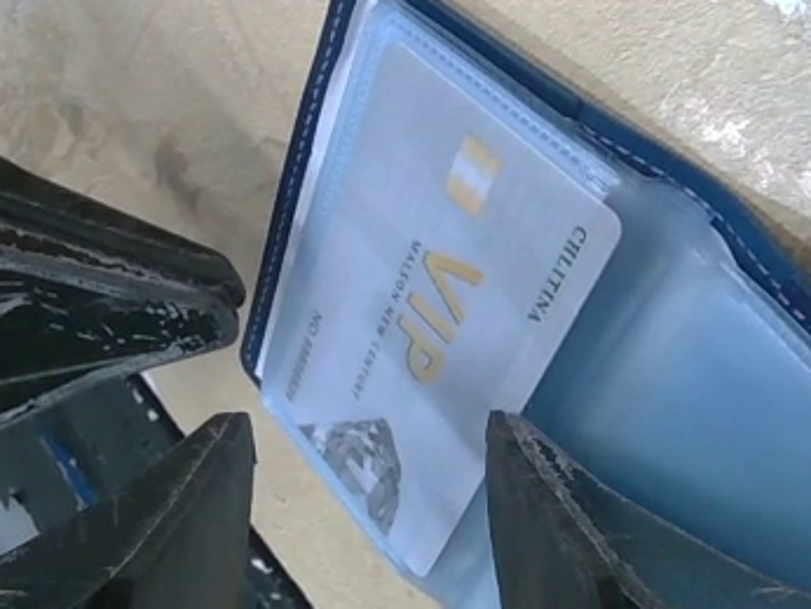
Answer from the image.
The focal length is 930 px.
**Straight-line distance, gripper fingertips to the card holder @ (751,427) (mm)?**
Close to 60 millimeters.

